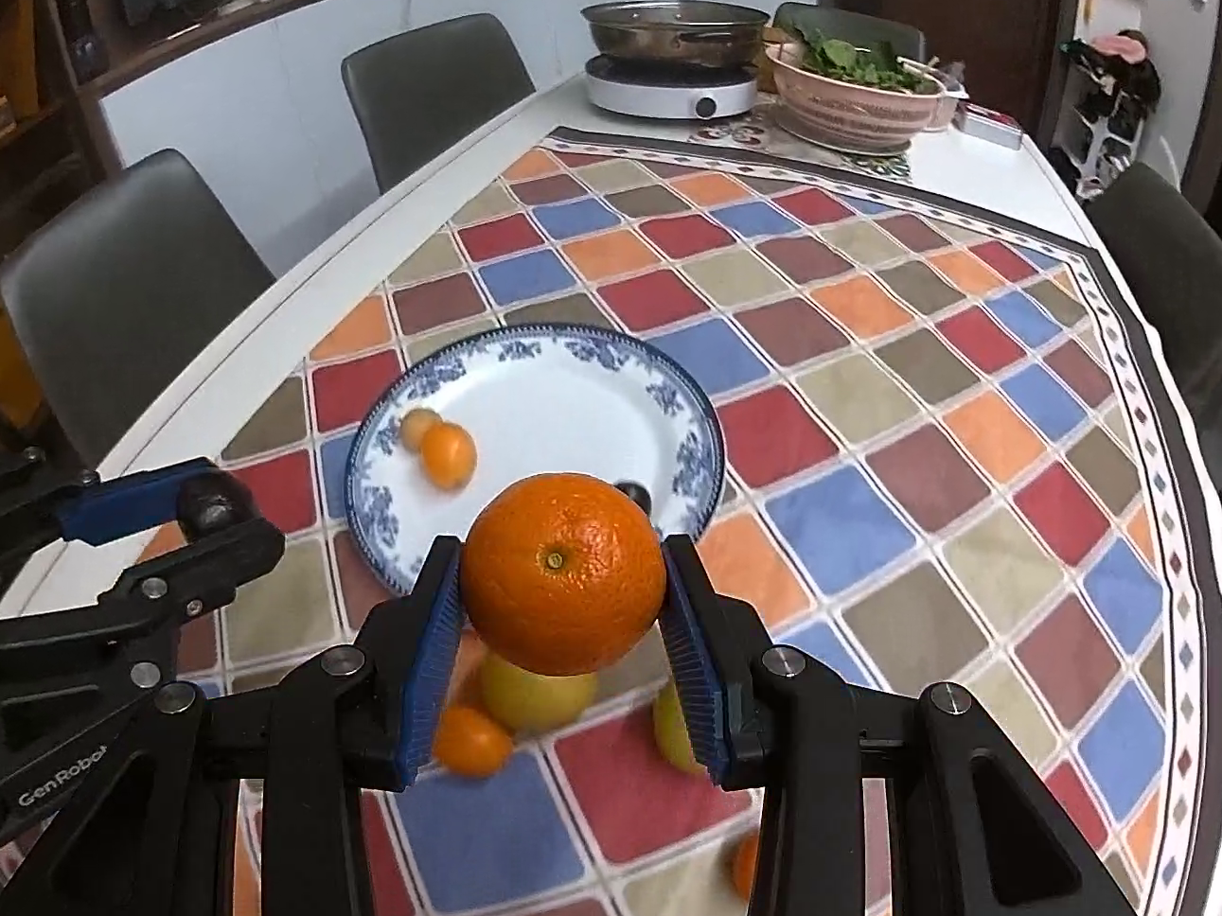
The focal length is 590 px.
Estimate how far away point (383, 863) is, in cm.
18.6
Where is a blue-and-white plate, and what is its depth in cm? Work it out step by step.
Location: (550, 398)
Edges: (346, 479), (713, 412)
Apparent span = sqrt((713 - 346)^2 + (479 - 412)^2) = 373 px
Physical span: about 22.0 cm
Depth = focal length * physical span / apparent span = 590 * 22.0 / 373 = 34.8 cm
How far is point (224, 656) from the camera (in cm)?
25.9
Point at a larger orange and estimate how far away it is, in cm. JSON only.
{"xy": [560, 578], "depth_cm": 9.5}
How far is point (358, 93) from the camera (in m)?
0.761
